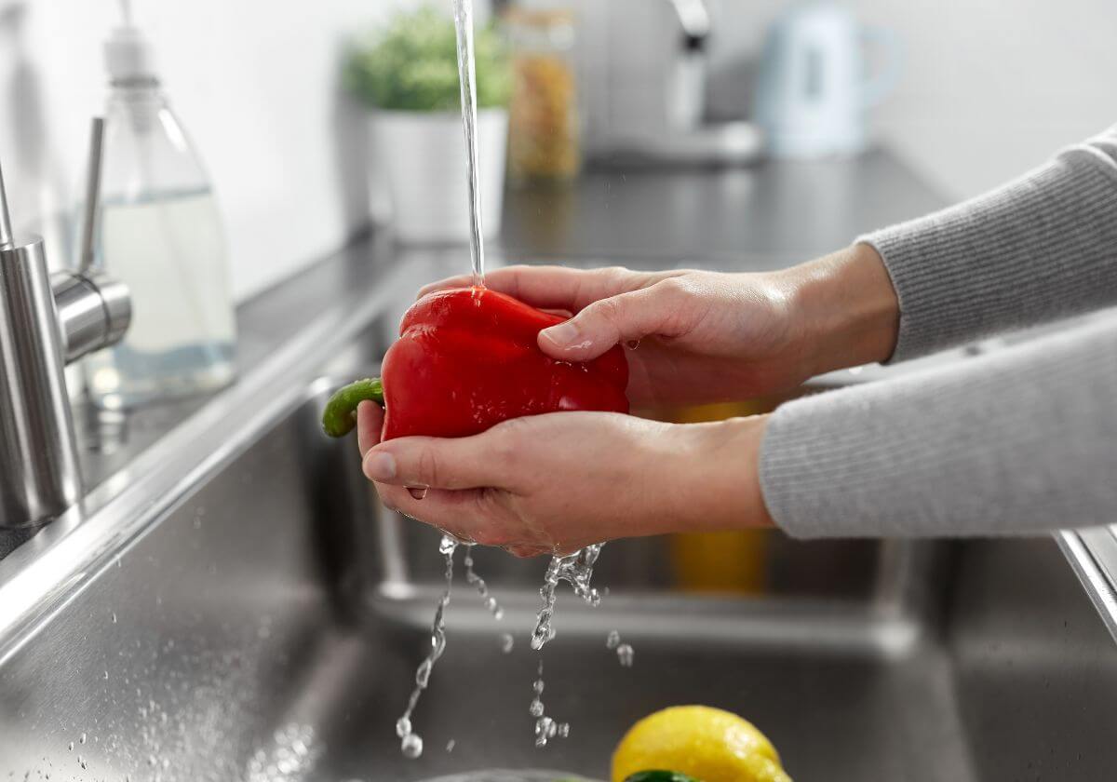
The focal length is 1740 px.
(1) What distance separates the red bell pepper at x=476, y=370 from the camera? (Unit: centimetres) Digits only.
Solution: 72.0
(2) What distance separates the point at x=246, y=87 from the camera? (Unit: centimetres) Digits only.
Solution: 106.8
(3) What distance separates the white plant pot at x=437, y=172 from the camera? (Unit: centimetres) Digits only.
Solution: 122.5
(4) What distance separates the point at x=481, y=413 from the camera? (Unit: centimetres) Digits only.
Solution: 72.0
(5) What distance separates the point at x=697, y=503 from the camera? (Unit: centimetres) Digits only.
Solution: 68.3
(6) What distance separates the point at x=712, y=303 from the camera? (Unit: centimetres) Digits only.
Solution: 79.3
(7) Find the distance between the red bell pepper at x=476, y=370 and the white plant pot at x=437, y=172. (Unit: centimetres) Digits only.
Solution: 52.9
